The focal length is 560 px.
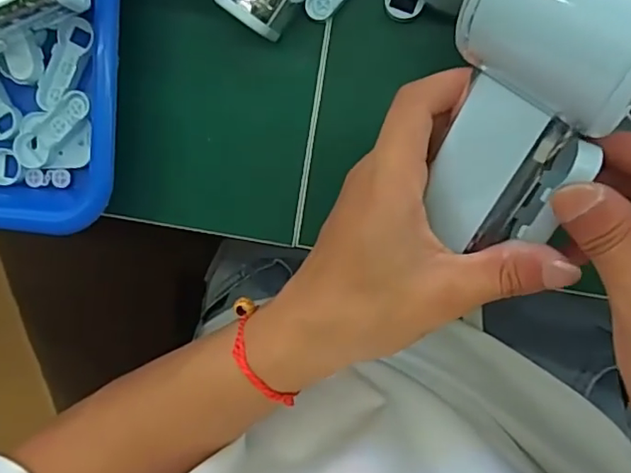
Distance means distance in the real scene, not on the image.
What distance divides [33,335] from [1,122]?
25.7 cm

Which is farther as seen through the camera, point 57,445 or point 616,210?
point 57,445

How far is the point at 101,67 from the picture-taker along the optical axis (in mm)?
273

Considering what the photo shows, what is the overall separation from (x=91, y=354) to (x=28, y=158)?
0.256 metres

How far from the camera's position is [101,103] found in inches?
10.88

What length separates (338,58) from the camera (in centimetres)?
29.0

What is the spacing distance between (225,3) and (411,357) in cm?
21.2

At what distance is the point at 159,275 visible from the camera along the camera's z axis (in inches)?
20.55

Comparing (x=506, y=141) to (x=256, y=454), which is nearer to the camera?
(x=506, y=141)

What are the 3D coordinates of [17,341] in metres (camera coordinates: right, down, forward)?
(-0.265, 0.093, 0.515)

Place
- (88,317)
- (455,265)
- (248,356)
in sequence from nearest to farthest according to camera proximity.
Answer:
(455,265)
(248,356)
(88,317)

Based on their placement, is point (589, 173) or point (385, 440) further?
point (385, 440)

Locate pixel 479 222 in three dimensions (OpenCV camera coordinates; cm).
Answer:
(6.3, -0.6, 21.5)

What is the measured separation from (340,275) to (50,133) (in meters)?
0.180

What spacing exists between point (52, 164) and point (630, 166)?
10.67 inches

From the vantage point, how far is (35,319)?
50.6 cm

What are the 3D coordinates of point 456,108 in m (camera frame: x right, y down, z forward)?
(0.053, -0.048, 0.207)

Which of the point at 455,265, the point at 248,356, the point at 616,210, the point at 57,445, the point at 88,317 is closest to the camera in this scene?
the point at 616,210

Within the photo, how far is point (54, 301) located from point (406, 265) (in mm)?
400

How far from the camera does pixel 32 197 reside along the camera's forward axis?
12.00 inches

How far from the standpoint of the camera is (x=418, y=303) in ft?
0.703

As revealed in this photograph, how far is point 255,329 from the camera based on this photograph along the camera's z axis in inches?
9.65

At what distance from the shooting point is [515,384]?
0.344m
